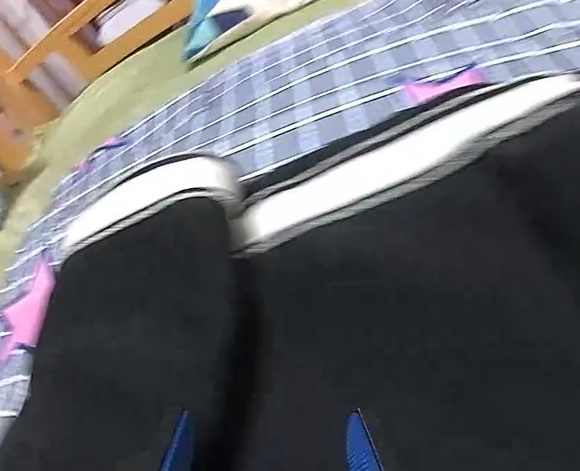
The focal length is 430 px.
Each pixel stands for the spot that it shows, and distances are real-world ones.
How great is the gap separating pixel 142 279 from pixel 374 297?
0.424 feet

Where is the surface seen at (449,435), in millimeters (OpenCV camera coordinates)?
(63, 75, 145)

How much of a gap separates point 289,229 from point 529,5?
1.161 ft

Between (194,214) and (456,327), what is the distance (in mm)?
161

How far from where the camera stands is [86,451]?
6.68 inches

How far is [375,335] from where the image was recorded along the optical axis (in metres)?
0.187

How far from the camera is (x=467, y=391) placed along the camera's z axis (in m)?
0.153

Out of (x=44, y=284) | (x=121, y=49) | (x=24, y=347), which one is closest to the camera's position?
(x=24, y=347)

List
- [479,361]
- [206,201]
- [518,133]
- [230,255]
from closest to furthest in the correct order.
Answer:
[479,361] < [518,133] < [230,255] < [206,201]

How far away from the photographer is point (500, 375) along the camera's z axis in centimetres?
15.0

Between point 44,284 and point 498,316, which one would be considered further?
point 44,284

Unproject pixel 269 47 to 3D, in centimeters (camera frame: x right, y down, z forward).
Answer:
(-2.7, -27.5, 58.3)

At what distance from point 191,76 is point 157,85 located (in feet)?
0.413

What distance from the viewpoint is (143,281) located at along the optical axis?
233 mm

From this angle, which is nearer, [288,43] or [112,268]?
[112,268]

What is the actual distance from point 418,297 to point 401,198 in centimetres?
6.2

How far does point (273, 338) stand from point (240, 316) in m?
0.020

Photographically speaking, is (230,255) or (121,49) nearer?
(230,255)

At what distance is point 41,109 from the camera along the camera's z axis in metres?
1.139

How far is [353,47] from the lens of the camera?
1.537 feet

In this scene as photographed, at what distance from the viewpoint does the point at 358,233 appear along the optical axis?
22.6 centimetres

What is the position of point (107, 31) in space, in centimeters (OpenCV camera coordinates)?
(-84.7, -102.0, 177.8)

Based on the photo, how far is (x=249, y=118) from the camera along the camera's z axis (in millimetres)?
428
